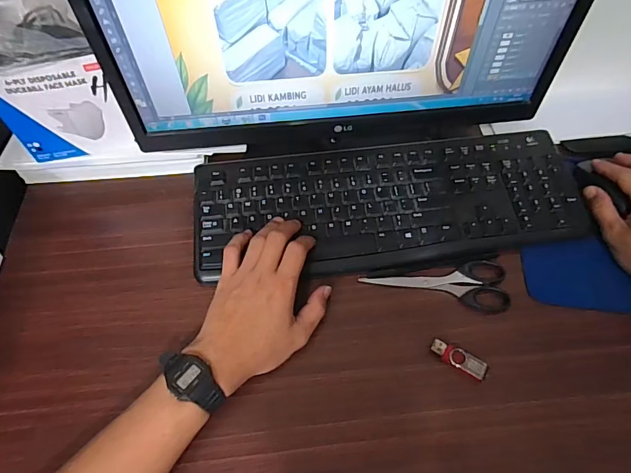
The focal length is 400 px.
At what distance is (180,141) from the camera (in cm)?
44.3

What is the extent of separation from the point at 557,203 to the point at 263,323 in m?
0.36

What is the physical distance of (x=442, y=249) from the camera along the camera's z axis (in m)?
0.44

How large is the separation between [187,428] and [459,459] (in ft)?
0.76

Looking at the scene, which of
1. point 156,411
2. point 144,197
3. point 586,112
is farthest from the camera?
point 586,112

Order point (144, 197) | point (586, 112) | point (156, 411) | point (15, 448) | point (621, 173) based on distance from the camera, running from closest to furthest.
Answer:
1. point (156, 411)
2. point (15, 448)
3. point (621, 173)
4. point (144, 197)
5. point (586, 112)

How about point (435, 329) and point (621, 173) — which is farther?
point (621, 173)

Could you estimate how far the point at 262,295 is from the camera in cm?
36.9

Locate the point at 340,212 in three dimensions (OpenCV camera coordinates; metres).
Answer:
(0.029, -0.027, 0.452)

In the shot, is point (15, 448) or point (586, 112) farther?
point (586, 112)

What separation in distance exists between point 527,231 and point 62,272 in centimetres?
51.7

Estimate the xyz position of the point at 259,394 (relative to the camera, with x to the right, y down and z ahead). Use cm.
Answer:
(-5.2, 14.6, 37.3)

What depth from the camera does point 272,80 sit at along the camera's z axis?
0.39 m

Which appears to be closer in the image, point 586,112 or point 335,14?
point 335,14

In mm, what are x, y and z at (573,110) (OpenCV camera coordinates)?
(431, -211, 674)

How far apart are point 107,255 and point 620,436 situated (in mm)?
557

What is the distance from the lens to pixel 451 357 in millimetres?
383

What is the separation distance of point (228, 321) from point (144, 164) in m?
0.26

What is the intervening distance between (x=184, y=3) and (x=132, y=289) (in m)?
0.29

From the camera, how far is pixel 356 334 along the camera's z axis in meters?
0.40

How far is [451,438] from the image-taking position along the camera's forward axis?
0.35 m

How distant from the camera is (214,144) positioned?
18.20 inches

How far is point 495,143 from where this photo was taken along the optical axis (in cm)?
49.8
